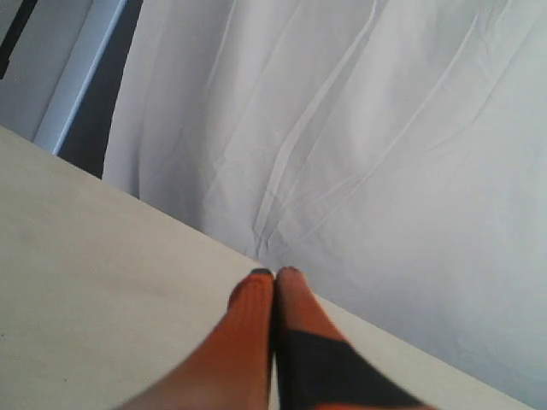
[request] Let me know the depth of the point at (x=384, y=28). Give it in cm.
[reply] I'd estimate 70 cm.
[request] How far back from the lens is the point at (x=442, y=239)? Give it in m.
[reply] Its depth is about 0.79 m.
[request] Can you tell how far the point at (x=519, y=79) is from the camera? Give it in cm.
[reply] Maybe 71 cm.
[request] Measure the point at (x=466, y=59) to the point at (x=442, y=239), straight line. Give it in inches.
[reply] That's roughly 13 in.
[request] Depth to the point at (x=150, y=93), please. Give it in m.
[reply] Roughly 0.76 m from the viewpoint.
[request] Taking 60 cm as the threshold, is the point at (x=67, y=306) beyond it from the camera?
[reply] no
